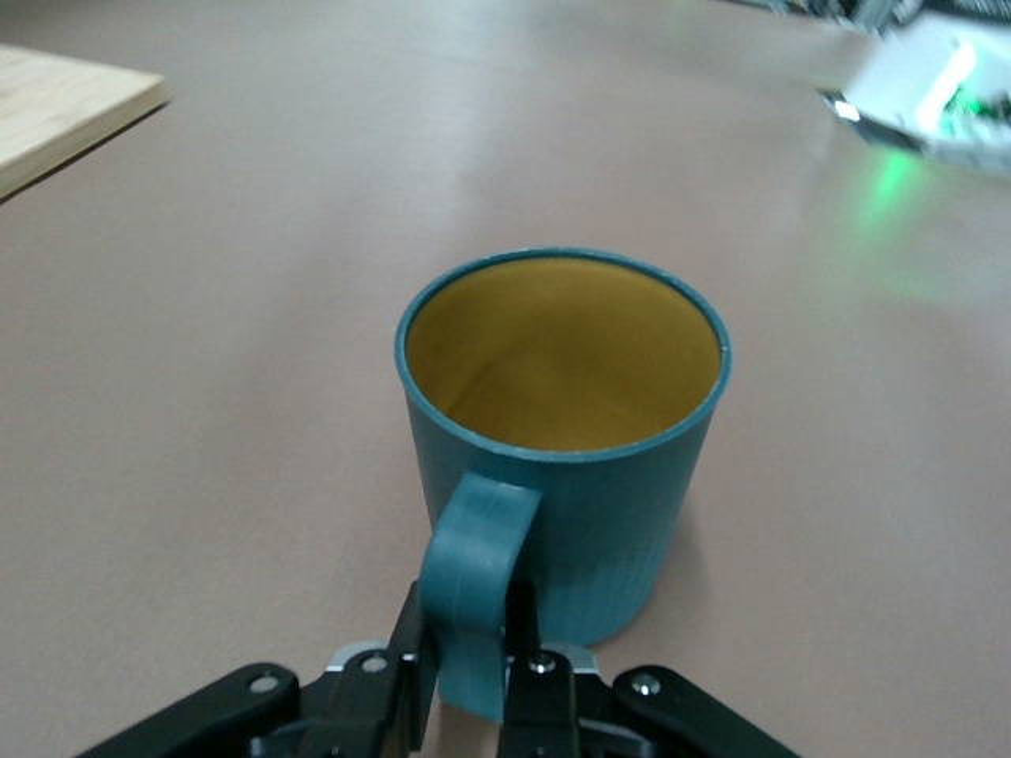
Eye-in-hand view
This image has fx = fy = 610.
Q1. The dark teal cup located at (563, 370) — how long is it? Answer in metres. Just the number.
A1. 0.113

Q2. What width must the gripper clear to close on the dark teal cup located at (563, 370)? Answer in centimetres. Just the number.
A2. 6.5

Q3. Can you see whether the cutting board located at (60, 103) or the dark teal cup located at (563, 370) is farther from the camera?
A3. cutting board

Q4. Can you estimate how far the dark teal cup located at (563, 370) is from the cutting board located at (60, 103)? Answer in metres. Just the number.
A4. 0.420

